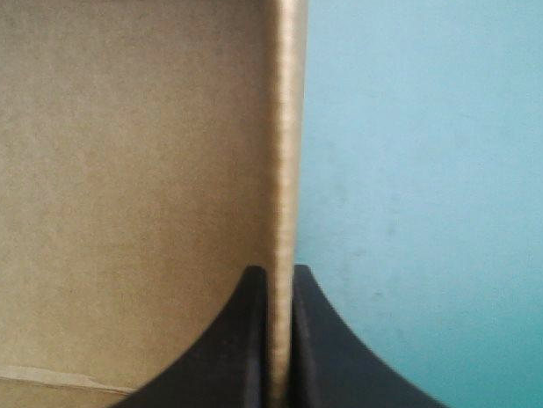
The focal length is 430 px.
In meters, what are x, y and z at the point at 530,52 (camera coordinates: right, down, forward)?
(0.166, -0.097, 0.277)

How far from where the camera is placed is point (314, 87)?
270 millimetres

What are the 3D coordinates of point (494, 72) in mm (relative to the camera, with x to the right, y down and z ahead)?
(142, -84, 275)

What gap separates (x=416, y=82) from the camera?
0.275 metres

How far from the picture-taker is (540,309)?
0.925 feet

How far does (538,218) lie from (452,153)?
0.070 m

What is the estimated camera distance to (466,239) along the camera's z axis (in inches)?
10.93

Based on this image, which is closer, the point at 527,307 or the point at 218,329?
the point at 218,329

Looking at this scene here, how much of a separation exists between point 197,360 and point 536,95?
11.38 inches

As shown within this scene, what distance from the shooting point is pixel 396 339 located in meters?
0.277

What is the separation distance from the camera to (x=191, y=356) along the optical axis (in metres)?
0.077

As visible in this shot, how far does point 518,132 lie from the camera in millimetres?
278

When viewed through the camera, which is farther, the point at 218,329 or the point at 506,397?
the point at 506,397

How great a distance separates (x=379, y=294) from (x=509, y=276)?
8.4 centimetres

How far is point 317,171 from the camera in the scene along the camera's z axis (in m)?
0.271

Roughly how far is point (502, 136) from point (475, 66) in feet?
0.157
